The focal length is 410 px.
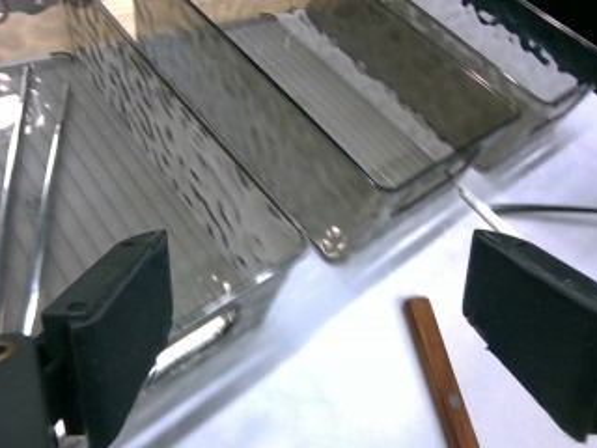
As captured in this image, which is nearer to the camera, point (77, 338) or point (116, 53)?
point (77, 338)

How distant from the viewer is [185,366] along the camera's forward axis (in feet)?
0.61

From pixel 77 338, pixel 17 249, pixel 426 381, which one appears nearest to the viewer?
pixel 77 338

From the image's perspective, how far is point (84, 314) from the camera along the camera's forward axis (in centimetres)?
6.2

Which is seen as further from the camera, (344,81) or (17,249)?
(344,81)

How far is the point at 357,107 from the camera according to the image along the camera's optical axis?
359 millimetres

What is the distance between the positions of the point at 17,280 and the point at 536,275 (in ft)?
0.74

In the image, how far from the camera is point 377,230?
256 millimetres

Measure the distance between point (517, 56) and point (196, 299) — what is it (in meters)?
0.42

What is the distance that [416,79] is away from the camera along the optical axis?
1.068ft

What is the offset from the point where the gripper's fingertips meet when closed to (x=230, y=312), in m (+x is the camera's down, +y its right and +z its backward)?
(0.028, -0.034, -0.049)

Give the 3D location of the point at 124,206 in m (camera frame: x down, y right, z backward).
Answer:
(-0.011, -0.105, -0.240)

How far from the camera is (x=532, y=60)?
16.62 inches

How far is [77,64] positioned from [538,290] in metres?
0.33

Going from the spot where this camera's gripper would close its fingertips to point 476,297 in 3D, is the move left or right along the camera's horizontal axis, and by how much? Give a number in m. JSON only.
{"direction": "right", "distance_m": 0.035}

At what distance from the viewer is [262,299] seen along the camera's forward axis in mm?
183

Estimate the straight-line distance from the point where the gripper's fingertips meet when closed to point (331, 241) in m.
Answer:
0.13

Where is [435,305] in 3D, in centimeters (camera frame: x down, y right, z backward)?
(5.2, 8.8, -26.2)

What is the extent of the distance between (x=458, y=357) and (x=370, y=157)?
16.1 cm

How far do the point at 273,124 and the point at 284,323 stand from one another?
11.6 cm

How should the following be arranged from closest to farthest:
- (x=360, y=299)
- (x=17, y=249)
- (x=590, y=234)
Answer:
(x=17, y=249) → (x=360, y=299) → (x=590, y=234)

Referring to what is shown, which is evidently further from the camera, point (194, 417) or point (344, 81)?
point (344, 81)

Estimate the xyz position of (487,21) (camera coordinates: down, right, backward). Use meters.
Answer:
(-0.219, 0.204, -0.440)

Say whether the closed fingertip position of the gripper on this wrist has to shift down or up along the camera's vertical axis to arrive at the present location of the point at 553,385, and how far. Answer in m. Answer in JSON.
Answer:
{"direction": "down", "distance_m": 0.021}

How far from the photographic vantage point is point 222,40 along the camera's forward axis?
0.24 metres

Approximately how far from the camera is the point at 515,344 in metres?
0.08

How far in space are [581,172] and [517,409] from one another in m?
0.27
